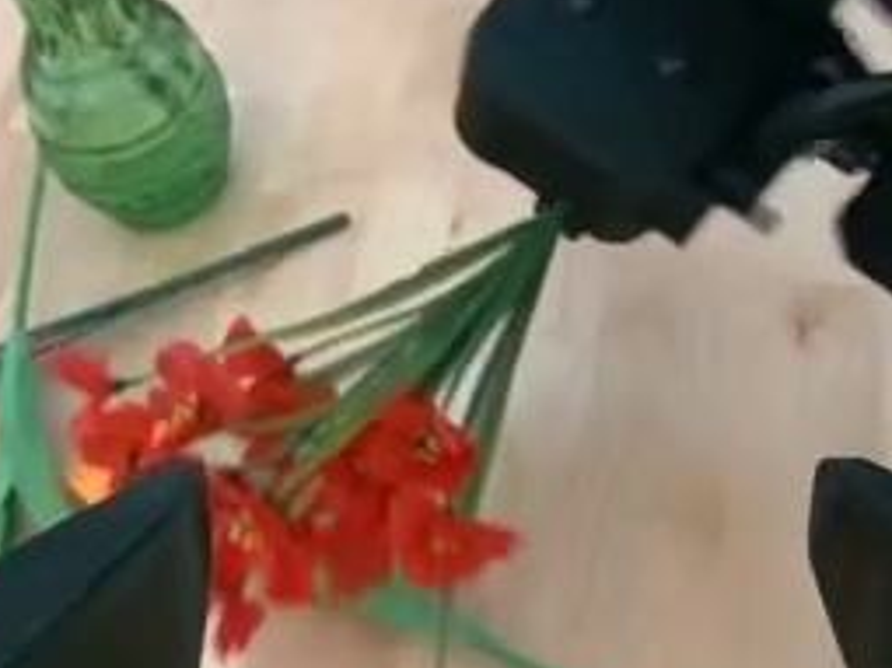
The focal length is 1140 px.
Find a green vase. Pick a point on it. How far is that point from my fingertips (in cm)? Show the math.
Where the fingertips would meet: pixel (509, 531), depth ≈ 11.0 cm
Green vase: pixel (127, 99), depth ≈ 40.1 cm
Forward = object depth - fingertip depth = 40.1 - 11.0 = 29.1 cm
Right of the fingertips ≈ -10.8 cm
Down from the fingertips ≈ -10.2 cm
Distance = sqrt(forward^2 + right^2 + down^2) = sqrt(29.1^2 + (-10.8)^2 + (-10.2)^2) = 32.7 cm
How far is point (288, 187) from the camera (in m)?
0.457
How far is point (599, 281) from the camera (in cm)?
40.9
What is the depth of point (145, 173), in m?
0.420
